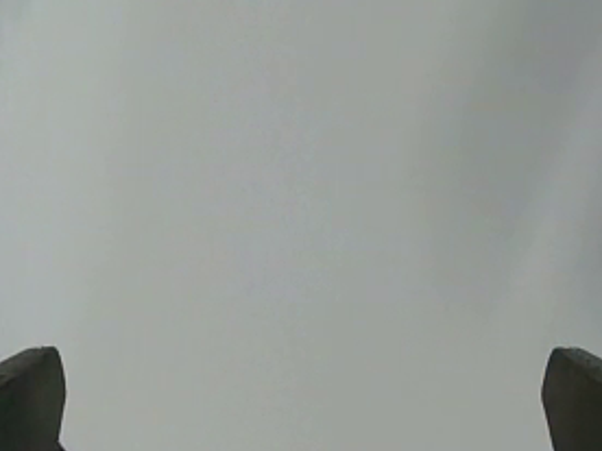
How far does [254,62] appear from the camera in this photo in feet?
1.073

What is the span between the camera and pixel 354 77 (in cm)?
29.2

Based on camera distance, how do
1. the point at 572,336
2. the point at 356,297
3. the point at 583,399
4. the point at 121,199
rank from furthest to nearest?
the point at 121,199, the point at 356,297, the point at 572,336, the point at 583,399

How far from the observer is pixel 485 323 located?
26.2 centimetres

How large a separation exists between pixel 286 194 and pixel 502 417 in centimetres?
11.4

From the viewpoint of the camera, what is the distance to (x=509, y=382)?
258 mm

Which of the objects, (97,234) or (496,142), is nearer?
(496,142)

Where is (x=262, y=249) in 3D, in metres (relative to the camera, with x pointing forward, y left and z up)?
(0.334, 0.016, -0.009)

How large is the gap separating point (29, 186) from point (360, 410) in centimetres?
26.0

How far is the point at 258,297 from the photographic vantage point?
33.9 cm

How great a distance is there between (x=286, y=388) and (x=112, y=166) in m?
0.148

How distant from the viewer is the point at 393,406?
292 mm

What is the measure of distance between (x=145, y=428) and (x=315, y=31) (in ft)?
0.705

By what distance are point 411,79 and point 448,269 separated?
2.46 inches

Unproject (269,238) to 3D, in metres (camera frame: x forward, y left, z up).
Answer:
(0.329, 0.013, -0.004)

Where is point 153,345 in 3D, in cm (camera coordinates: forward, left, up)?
(39.9, 7.1, -5.6)

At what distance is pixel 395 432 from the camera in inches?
11.54

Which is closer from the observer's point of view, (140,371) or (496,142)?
(496,142)

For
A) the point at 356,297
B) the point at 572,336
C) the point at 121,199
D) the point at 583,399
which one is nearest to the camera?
the point at 583,399

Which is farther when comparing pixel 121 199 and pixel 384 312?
pixel 121 199

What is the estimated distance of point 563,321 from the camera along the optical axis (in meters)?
0.245

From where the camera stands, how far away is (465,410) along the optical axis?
27.1 centimetres

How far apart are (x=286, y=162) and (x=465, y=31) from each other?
88 mm
